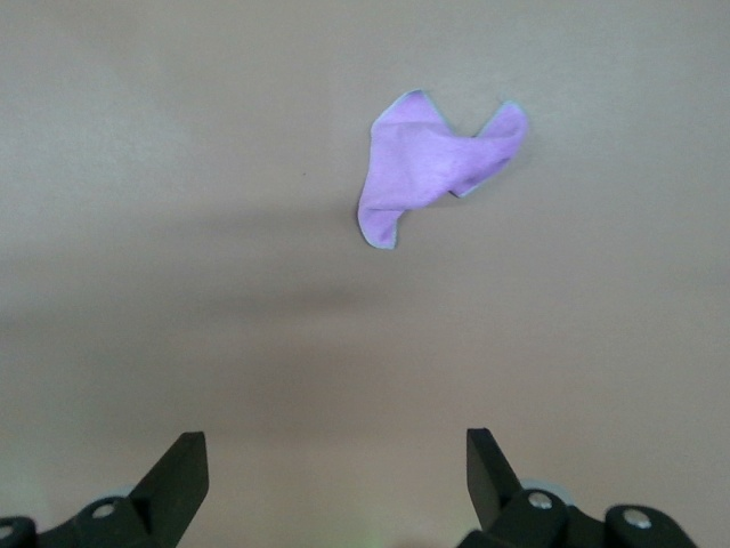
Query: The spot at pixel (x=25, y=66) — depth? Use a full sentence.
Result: From where the picture was taken, the spot at pixel (x=25, y=66) is about 54.5 centimetres away.
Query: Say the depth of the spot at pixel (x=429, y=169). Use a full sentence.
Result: The distance between the lens and the spot at pixel (x=429, y=169) is 47.3 centimetres.
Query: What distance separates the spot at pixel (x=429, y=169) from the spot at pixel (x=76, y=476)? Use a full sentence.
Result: The distance separating the spot at pixel (x=429, y=169) and the spot at pixel (x=76, y=476) is roughly 73.0 centimetres.
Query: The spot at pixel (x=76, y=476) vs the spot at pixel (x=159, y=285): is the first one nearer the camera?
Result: No
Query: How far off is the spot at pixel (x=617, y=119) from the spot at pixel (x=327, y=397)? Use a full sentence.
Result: A straight line from the spot at pixel (x=327, y=397) to the spot at pixel (x=617, y=119) would be 50.2 centimetres long.
